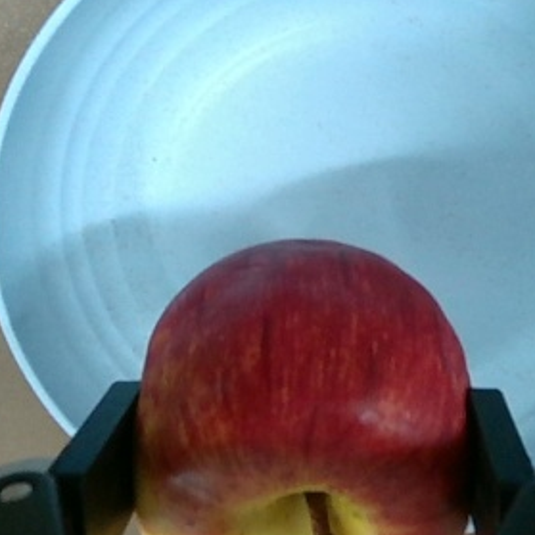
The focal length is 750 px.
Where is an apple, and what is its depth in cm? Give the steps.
Pixel: (302, 474)
Edge pixels: (139, 428), (465, 428)
Apparent size = 465 - 139 = 326 px
True size ≈ 6.0 cm
Distance = focal length * true size / apparent size = 750 * 6.0 / 326 = 13.8 cm
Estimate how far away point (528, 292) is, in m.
0.227
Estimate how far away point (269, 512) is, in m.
0.136
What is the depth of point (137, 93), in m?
0.202
